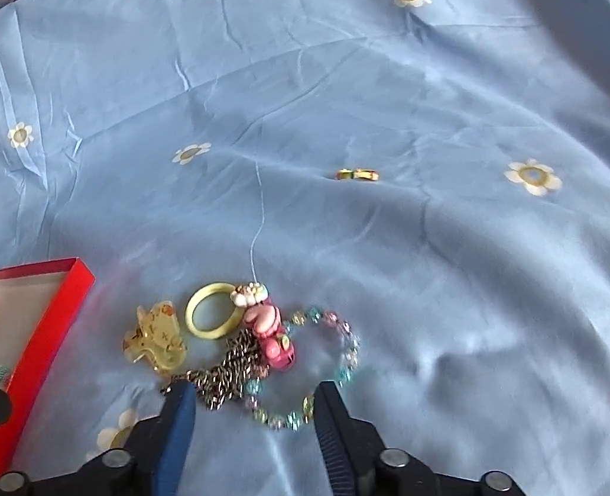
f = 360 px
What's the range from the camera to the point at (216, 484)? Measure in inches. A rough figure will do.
5 inches
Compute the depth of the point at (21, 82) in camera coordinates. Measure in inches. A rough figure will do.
16 inches
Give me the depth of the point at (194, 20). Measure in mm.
415 millimetres
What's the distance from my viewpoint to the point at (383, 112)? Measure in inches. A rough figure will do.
14 inches
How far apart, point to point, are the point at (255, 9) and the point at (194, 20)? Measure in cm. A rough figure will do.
9 centimetres
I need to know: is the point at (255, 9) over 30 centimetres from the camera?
yes
